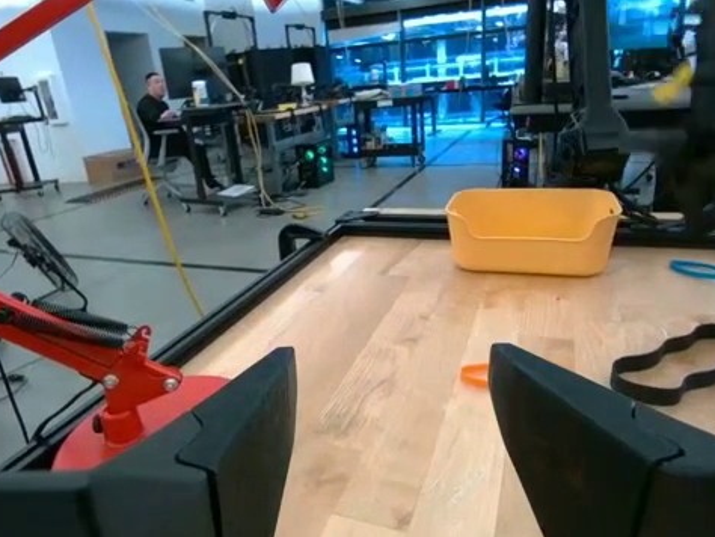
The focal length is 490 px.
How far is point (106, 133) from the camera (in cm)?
547.9
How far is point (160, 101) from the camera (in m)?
4.390
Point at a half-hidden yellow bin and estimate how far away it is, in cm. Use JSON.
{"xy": [546, 246], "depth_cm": 57.2}
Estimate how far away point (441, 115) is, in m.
4.895
